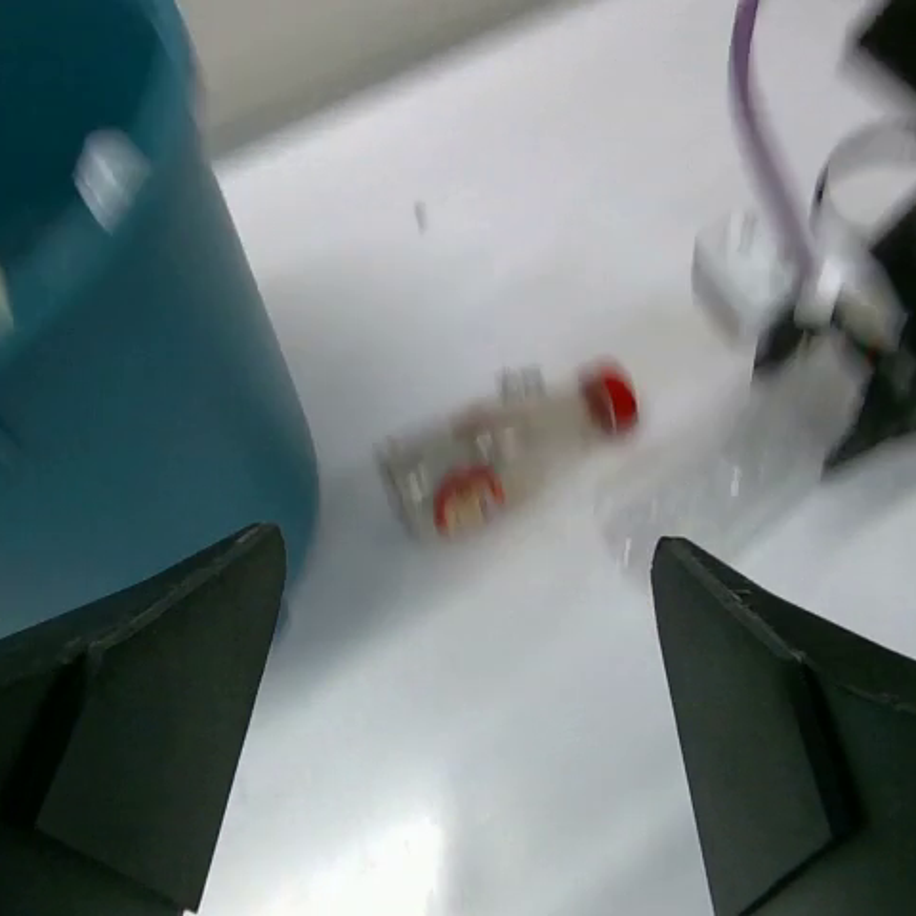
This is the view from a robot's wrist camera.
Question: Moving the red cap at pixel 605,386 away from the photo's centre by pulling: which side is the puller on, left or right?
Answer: Right.

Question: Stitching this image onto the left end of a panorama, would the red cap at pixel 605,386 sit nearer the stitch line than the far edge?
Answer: Yes.

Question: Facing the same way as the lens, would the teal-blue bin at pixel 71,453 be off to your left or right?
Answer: Left.

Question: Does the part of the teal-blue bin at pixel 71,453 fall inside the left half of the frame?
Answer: Yes.

